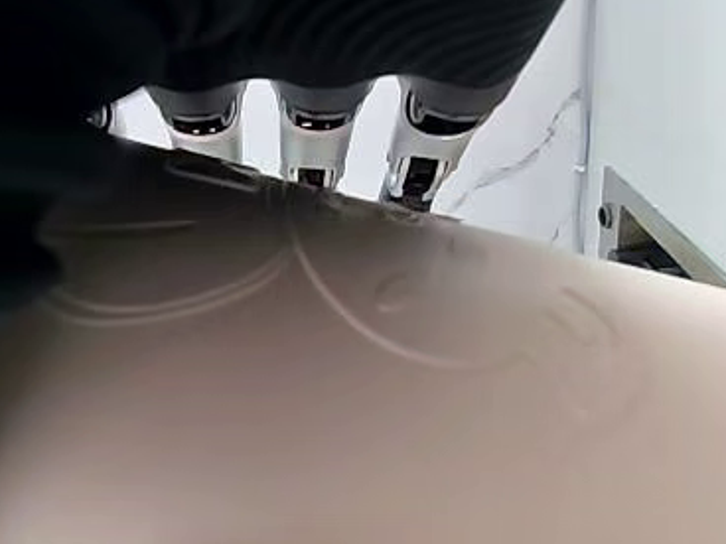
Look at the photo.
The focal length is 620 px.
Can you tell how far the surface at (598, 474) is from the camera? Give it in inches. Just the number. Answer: 3.1
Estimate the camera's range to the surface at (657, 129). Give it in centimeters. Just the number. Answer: 62.1
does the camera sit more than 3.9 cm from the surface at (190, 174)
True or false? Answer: True.
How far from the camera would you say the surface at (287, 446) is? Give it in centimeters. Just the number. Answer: 7.1
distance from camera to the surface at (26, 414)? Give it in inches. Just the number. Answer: 2.6
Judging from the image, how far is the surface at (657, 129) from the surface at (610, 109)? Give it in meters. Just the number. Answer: 0.136
